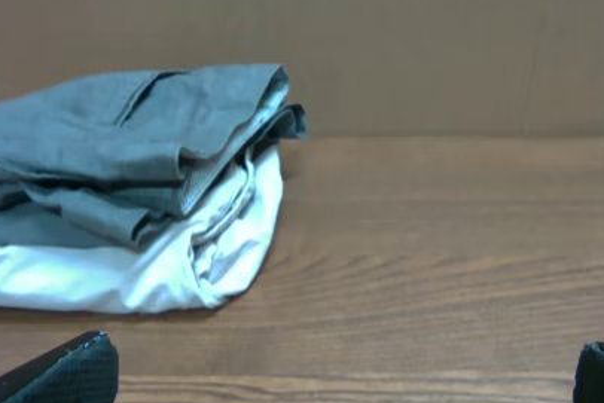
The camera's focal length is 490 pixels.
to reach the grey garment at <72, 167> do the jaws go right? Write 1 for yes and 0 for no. 0
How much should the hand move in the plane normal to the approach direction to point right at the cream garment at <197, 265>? 11.0 cm left and 13.0 cm down
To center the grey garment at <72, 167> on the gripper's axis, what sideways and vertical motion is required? 17.6 cm left and 4.9 cm down
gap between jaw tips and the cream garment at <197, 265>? 27.6 cm
